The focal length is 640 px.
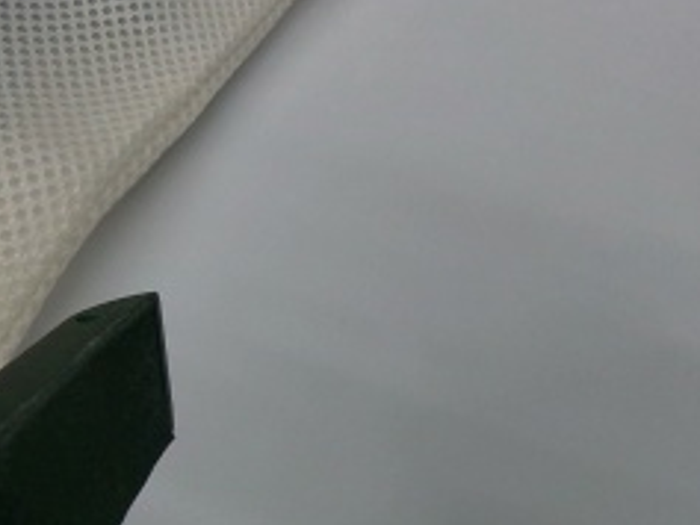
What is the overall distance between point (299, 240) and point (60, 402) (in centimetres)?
11.8

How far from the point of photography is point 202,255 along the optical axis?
0.592 ft

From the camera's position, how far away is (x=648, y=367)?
6.49 inches

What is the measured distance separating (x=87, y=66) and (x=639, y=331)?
0.172m

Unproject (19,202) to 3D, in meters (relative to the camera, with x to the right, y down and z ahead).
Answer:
(-0.080, -0.015, 0.163)

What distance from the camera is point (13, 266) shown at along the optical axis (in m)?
0.157

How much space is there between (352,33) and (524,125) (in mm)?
73

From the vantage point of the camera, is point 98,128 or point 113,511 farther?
point 98,128

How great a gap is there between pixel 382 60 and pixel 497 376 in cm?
12.6

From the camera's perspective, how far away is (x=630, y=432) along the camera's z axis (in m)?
0.154

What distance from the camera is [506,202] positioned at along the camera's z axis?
196 mm

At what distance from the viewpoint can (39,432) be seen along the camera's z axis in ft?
0.219

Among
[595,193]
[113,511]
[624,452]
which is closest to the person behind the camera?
[113,511]

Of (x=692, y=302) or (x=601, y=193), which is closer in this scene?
(x=692, y=302)

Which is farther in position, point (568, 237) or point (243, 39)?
point (243, 39)

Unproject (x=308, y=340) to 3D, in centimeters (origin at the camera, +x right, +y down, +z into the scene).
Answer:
(-1.0, 2.0, 16.6)

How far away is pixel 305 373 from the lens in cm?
16.1

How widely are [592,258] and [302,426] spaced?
0.098 meters

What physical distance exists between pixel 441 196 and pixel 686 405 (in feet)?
0.296

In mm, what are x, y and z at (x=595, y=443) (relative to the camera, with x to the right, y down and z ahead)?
(60, 45, 152)

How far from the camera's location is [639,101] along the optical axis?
0.743 ft

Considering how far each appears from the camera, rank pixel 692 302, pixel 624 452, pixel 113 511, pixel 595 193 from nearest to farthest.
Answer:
pixel 113 511
pixel 624 452
pixel 692 302
pixel 595 193

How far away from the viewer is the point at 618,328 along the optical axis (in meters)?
0.171
